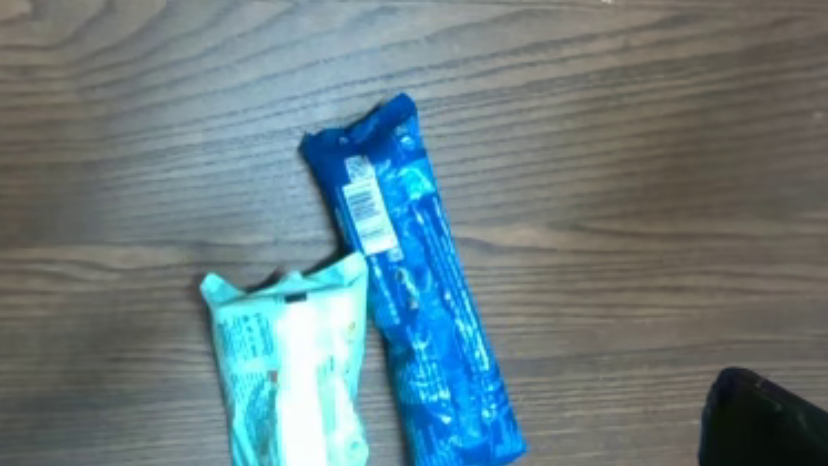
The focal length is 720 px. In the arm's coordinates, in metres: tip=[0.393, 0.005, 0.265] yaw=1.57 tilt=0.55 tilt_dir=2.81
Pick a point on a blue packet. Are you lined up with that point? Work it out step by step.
Blue packet: at (369, 163)
Spot straight below the gripper: (201, 253)
Error right in the picture: about 0.078 m
Error up in the picture: about 0.046 m
Picture right, in the arm's axes = (cos(yaw), sin(yaw)) = (cos(1.57), sin(1.57)) = (0.001, 1.000)
Picture up, in the arm's axes = (-sin(yaw), cos(yaw)) = (-1.000, 0.001)
Move = error right * picture right + error up * picture up = 0.078 * (0.001, 1.000) + 0.046 * (-1.000, 0.001) = (-0.046, 0.078) m
Goal = tip + move = (0.393, 0.005) + (-0.046, 0.078) = (0.347, 0.083) m
Length of the move = sqrt((-0.046)^2 + 0.078^2) = 0.091 m
Lined up (within 0.02 m)? 0.091 >= 0.02, so no
